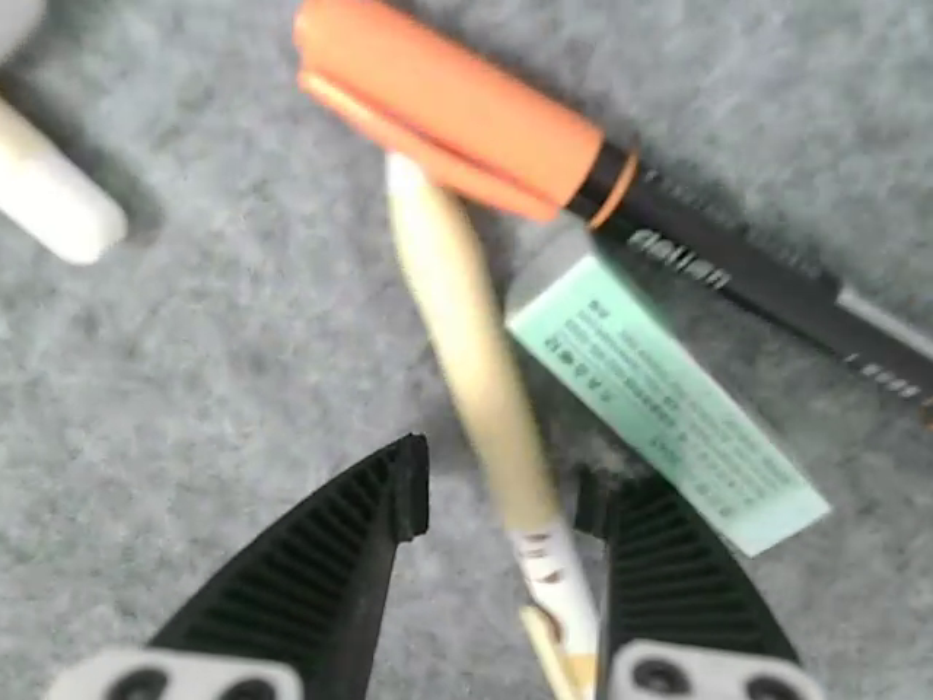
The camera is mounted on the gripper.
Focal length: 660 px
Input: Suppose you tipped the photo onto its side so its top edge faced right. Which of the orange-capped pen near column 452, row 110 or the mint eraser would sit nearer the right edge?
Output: The orange-capped pen
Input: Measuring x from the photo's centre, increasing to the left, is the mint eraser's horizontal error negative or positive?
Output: Negative
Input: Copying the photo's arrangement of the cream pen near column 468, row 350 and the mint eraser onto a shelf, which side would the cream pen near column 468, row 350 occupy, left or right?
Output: Left
